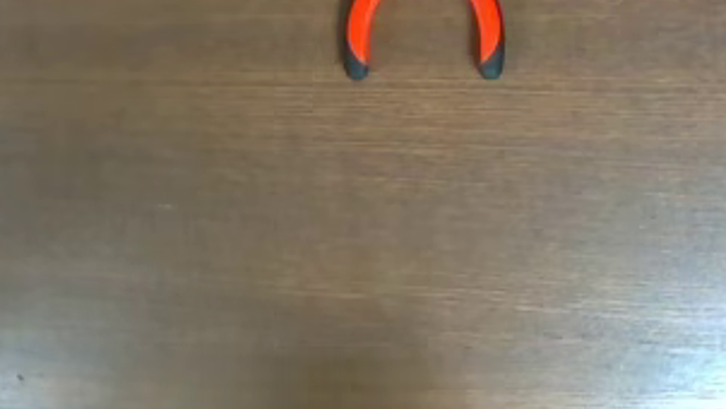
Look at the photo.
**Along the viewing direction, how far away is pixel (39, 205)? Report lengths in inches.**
16.4 inches.

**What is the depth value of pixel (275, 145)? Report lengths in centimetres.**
39.2 centimetres.

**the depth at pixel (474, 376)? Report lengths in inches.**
15.8 inches.

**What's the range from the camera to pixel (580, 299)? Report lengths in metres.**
0.386 metres.

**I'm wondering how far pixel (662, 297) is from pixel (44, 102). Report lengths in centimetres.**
32.8 centimetres.

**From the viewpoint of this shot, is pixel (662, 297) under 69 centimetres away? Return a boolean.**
True

